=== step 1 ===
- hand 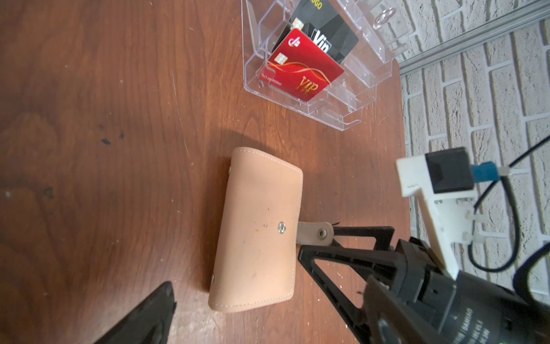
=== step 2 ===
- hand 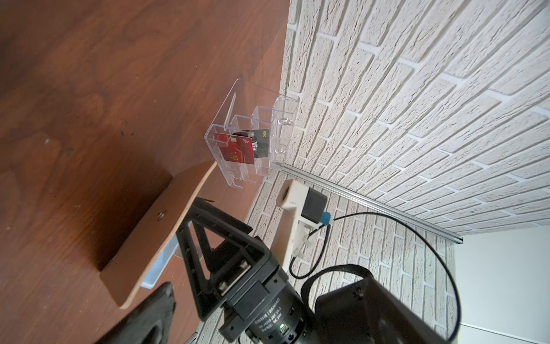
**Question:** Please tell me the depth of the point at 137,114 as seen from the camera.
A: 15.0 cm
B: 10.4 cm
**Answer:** A

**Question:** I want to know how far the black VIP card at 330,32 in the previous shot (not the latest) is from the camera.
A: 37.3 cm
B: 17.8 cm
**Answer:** B

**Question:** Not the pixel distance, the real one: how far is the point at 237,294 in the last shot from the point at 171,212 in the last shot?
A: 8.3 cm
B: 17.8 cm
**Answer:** A

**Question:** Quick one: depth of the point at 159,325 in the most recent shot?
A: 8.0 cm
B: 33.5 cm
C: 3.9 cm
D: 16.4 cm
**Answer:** A

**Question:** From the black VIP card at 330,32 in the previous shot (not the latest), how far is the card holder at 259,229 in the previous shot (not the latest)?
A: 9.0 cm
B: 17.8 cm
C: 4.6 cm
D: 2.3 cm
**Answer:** B

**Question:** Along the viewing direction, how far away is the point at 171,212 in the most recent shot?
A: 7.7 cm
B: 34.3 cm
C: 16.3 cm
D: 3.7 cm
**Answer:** C

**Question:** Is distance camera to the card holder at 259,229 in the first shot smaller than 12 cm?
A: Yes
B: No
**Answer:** B

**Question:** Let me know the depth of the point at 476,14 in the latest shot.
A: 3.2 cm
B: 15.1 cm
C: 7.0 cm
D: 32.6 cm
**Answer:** D

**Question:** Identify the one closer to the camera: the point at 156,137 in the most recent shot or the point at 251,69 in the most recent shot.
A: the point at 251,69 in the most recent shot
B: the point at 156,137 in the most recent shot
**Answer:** B

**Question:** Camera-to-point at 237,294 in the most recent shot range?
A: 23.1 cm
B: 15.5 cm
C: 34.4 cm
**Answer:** B

